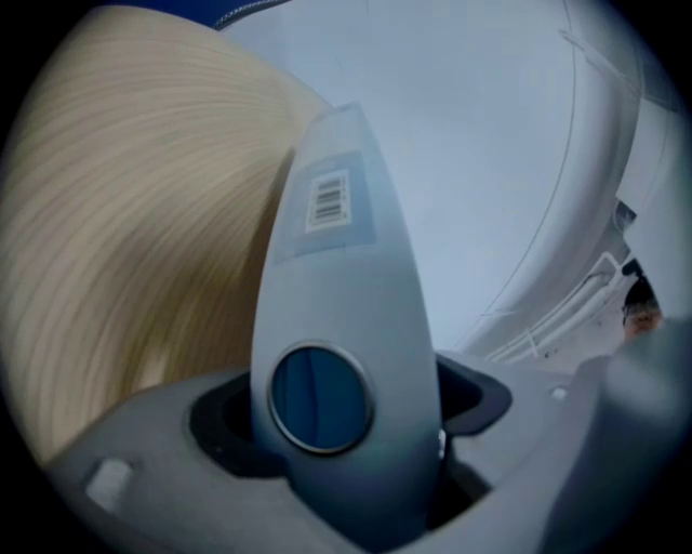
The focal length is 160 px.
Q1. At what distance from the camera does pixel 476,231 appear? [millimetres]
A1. 896 mm

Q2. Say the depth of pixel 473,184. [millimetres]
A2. 682 mm

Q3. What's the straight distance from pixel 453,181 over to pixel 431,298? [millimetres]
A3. 1064 mm

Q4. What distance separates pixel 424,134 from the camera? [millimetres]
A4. 545 mm

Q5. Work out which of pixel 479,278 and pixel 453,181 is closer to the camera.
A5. pixel 453,181

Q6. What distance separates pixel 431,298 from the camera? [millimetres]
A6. 1453 mm

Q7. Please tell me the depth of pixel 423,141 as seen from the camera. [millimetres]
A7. 567 mm

